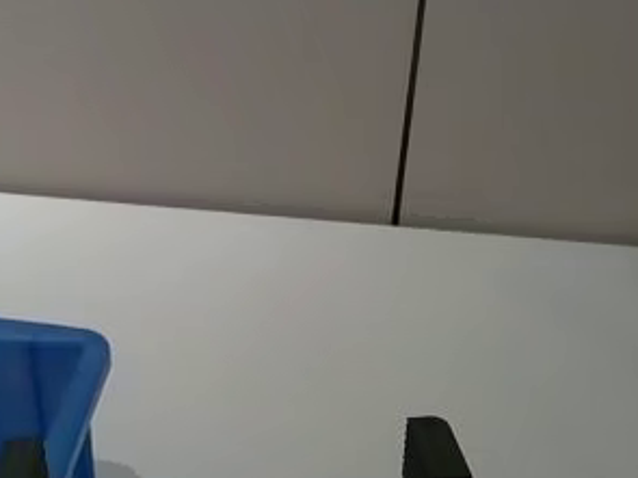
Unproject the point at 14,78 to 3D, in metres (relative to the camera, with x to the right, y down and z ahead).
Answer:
(-0.194, -0.102, 0.523)

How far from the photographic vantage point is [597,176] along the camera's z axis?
20.78 inches

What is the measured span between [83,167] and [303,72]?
16.0 centimetres

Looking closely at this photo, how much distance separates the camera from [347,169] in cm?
53.8

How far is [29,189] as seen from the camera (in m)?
0.559

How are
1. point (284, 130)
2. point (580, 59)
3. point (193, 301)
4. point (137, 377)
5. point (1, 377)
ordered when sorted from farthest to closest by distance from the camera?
point (284, 130) → point (580, 59) → point (193, 301) → point (137, 377) → point (1, 377)

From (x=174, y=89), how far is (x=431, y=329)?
0.701ft

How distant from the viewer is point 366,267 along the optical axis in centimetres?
50.0

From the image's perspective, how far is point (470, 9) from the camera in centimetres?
48.7

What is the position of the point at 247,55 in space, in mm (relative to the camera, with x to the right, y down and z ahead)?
(-43, -110, 507)

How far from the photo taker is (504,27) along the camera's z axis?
49.0cm

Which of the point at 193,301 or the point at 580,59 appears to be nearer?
the point at 193,301

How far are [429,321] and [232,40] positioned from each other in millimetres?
200

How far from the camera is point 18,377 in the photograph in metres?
0.305

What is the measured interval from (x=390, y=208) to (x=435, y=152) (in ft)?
0.151

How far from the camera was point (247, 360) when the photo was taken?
0.418 m

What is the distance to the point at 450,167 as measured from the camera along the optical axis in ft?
1.749

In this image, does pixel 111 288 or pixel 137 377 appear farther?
pixel 111 288

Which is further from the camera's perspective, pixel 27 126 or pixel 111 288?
pixel 27 126

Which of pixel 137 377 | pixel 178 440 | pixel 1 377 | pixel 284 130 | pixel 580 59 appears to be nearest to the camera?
pixel 1 377

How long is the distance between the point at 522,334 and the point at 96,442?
0.223m

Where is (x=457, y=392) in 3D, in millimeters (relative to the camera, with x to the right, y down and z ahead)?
(63, 71, 408)

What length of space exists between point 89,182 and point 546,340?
0.984 ft
